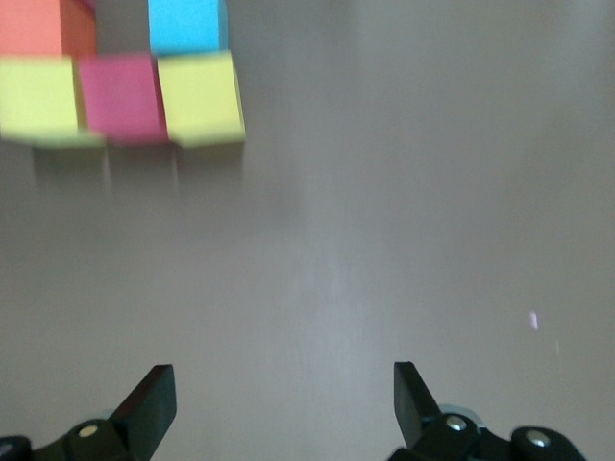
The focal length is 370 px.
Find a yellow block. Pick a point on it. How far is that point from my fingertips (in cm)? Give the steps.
Where the fingertips would meet: at (285, 367), depth ~ 16.4 cm
Yellow block: at (199, 85), depth ~ 31.5 cm
Ahead = object depth - fingertip depth = 31.5 - 16.4 = 15.1 cm
Right of the fingertips ~ -8.3 cm
Down from the fingertips ~ -18.4 cm
Total distance = sqrt(ahead**2 + right**2 + down**2) = sqrt(15.1**2 + (-8.3)**2 + (-18.4)**2) = 25.2 cm
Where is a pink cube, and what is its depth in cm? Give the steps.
Location: (122, 95)
Edges: (84, 106), (160, 94)
Size in the image = sqrt((160 - 84)**2 + (106 - 94)**2) = 77 px
True size ~ 6.5 cm
Depth = focal length * true size / size in the image = 370 * 6.5 / 77 = 31.2 cm
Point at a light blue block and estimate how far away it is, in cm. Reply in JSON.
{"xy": [184, 26], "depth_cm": 30.8}
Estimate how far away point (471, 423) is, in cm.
10.5
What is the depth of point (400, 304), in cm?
41.0
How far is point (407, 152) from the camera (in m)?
0.40
